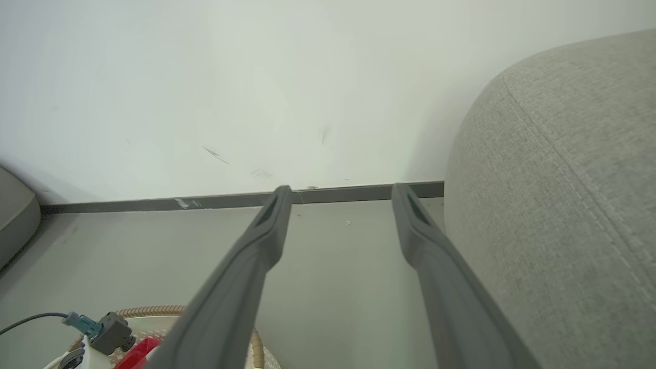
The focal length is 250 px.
What's the z-distance of the seat at (564, 179) from the camera? Reply in plain English.
Answer: The camera's distance to the seat at (564, 179) comes out to 14.1 cm.
The seat at (564, 179) is how far from the dark baseboard at (348, 193)? Reply in plain English.
Answer: Measured point to point, the dark baseboard at (348, 193) and the seat at (564, 179) are 44.9 cm apart.
Please report the distance between the lens and the dark baseboard at (348, 193). Reply in plain English.
Answer: From where the picture was taken, the dark baseboard at (348, 193) is about 58.0 cm away.
Camera distance of the surface at (526, 103)? Reply in plain English.
Answer: The estimated depth of the surface at (526, 103) from the camera is 19.1 cm.
